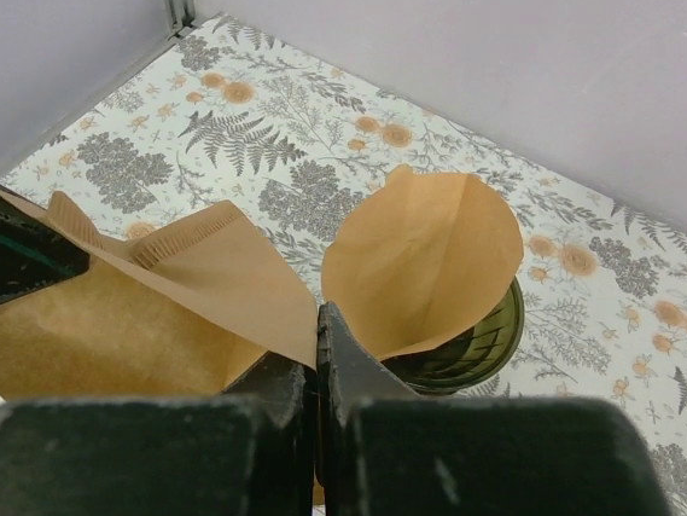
[request] Find the depth of the spot at [657, 447]. (Unit: mm)
[reply] About 445 mm.
[request] How far away does the spot at [673, 143] sit from the point where this was shot? (Unit: mm)
[reply] 518 mm.
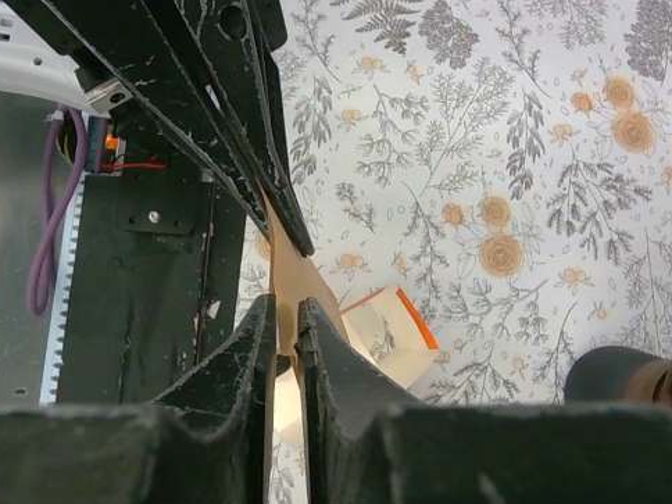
[request] Find the depth of the spot at [629, 289]. (Unit: mm)
[reply] About 510 mm.
[request] How far away does the spot at [590, 386] sit from the point where this was shot? (Unit: mm)
[reply] 461 mm.
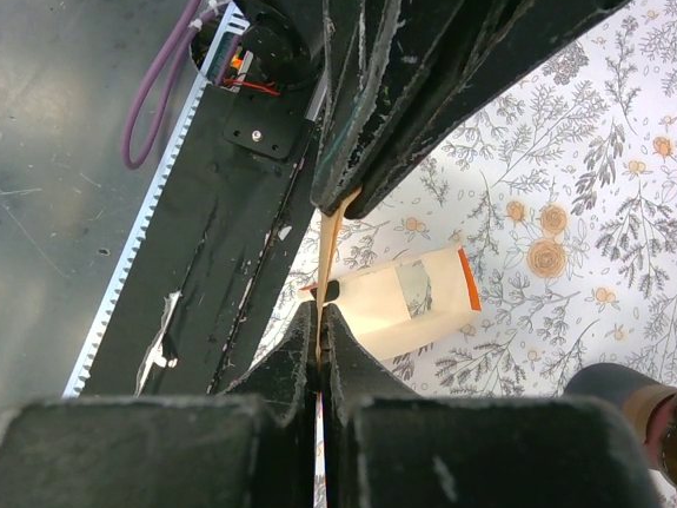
[request] Find the depth of the spot at [453, 40]. (Unit: mm)
[reply] About 90 mm.
[request] How far away does the spot at [51, 225] sit from the point where this was shot? (Unit: mm)
[reply] 437 mm.
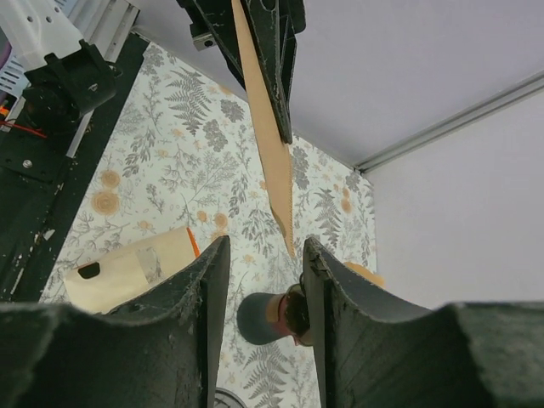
[request] Find the depth of the spot at [274, 331]. (Unit: mm)
[reply] About 527 mm.
[request] How far away does the spot at [405, 314] sit from the point where this was shot? (Unit: mm)
[reply] 65 mm.
